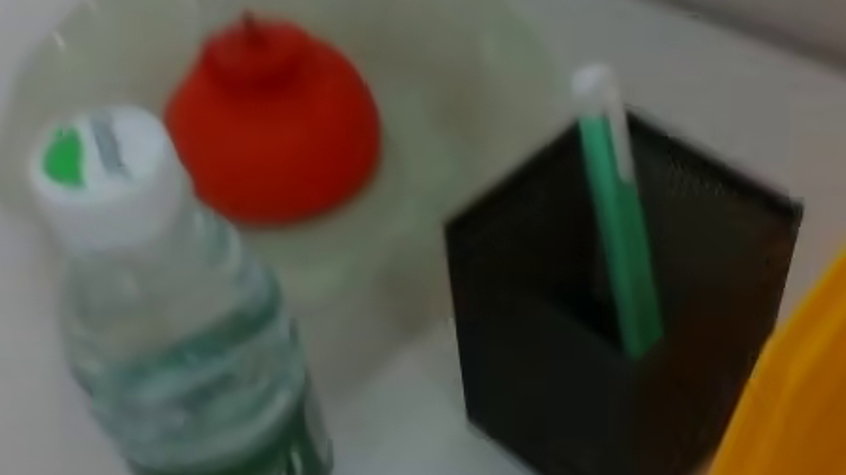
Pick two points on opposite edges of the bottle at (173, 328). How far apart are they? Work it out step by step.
Real size ≈ 5.5 cm
Edge pixels: (73, 369), (278, 287)
Size in pixels = √((278 - 73)² + (369 - 287)²) = 221 px
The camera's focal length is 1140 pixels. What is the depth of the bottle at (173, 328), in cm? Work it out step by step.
Distance from the camera = focal length · real size / size in pixels = 1140 · 5.5 / 221 = 28.4 cm
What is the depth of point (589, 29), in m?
0.54
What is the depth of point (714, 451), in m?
0.38
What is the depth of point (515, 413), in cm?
36.3
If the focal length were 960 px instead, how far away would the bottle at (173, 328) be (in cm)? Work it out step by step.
Distance from the camera = focal length · real size / size in pixels = 960 · 5.5 / 221 = 23.9 cm
